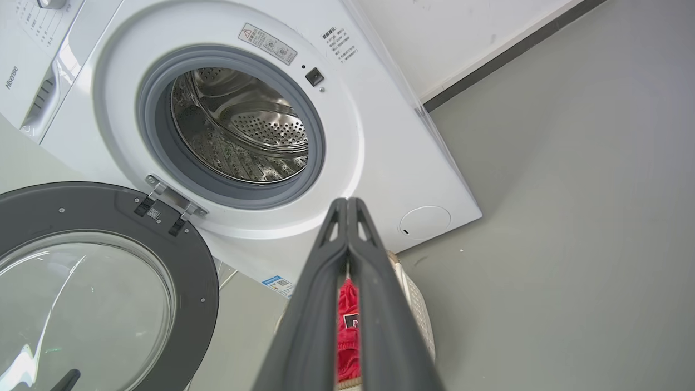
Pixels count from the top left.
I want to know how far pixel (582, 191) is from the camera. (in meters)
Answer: Judging by eye, pixel (582, 191) is 0.548 meters from the camera.
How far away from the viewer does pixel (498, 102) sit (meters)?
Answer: The camera is separated from pixel (498, 102) by 0.874 meters.
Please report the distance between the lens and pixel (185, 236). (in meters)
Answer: Relative to the camera, pixel (185, 236) sits at a depth of 0.584 meters.
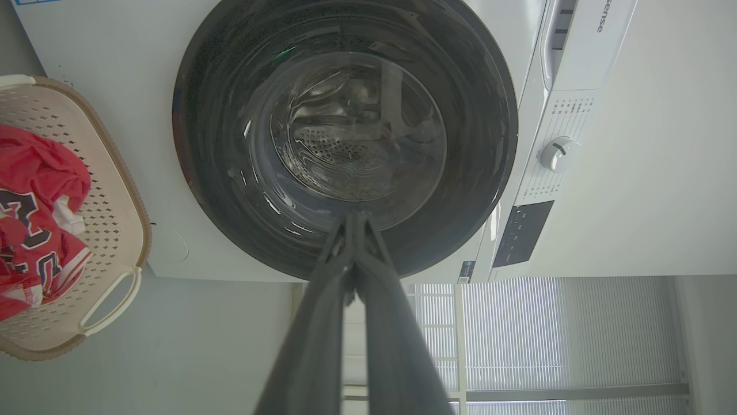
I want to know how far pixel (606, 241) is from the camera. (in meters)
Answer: Judging by eye, pixel (606, 241) is 0.592 meters from the camera.
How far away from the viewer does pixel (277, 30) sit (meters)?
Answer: The camera is separated from pixel (277, 30) by 0.340 meters.
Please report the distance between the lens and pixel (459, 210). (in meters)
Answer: Relative to the camera, pixel (459, 210) sits at a depth of 0.460 meters.
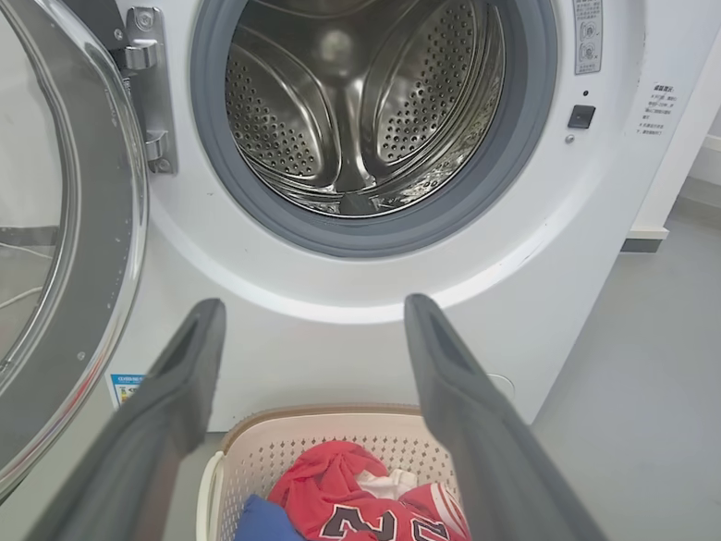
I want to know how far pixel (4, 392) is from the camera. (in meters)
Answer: Judging by eye, pixel (4, 392) is 0.282 meters from the camera.
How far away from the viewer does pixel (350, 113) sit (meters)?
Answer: The camera is separated from pixel (350, 113) by 0.815 meters.
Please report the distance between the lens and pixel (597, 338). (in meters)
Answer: Relative to the camera, pixel (597, 338) sits at a depth of 0.969 meters.
